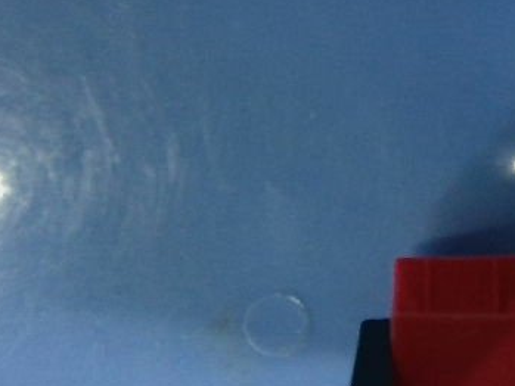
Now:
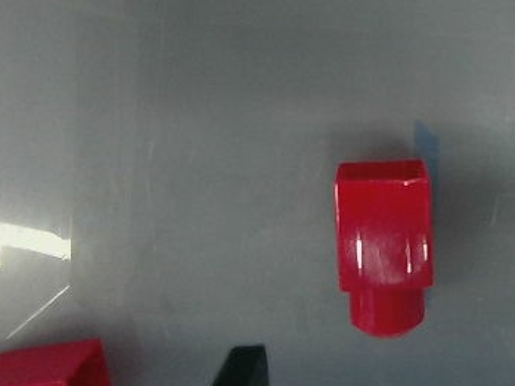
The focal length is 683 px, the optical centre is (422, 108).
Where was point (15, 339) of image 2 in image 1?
out of view
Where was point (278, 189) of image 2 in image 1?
out of view
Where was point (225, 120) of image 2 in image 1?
out of view
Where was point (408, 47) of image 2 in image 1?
out of view
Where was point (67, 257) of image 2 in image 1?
out of view
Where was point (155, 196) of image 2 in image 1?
out of view
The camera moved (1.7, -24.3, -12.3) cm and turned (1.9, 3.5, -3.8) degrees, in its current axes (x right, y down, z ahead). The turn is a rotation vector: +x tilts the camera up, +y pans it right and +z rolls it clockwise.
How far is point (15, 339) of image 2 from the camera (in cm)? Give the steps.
Match in image 1: out of view, so can't triangulate
Depth by eye ≈ 25.3 cm
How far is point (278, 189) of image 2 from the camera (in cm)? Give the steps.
Match in image 1: out of view, so can't triangulate
Depth by eye ≈ 25.4 cm
